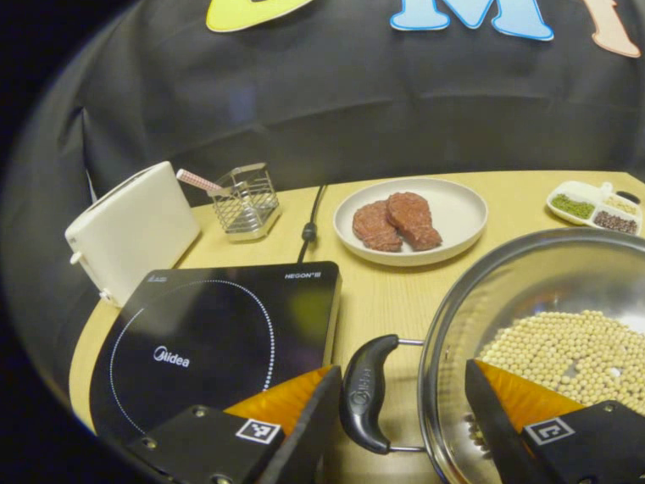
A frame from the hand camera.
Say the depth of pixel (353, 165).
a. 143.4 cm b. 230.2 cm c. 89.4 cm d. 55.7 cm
d
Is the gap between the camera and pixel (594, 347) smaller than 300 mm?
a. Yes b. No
a
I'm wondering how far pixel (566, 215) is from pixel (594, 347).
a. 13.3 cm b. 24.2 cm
b
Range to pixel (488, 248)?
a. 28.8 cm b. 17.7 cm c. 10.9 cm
a
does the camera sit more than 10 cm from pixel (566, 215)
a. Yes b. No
a
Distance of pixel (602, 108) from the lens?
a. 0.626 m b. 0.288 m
b
